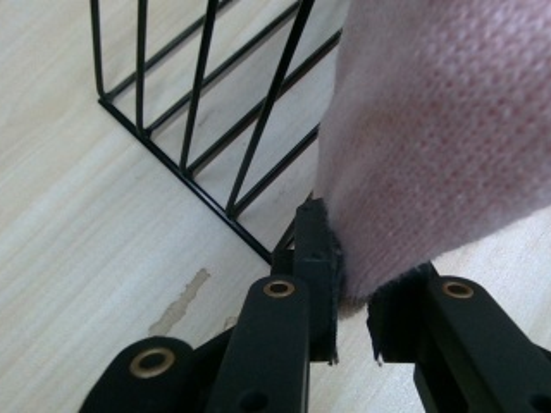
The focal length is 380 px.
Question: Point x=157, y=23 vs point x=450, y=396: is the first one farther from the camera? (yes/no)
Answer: Yes.

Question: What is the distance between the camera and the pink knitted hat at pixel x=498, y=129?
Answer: 4.9 centimetres.

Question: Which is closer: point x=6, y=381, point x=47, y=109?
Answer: Point x=6, y=381.

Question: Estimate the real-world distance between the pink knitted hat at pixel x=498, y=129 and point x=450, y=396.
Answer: 4.5 centimetres.

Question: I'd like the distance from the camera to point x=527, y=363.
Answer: 4.9 centimetres.

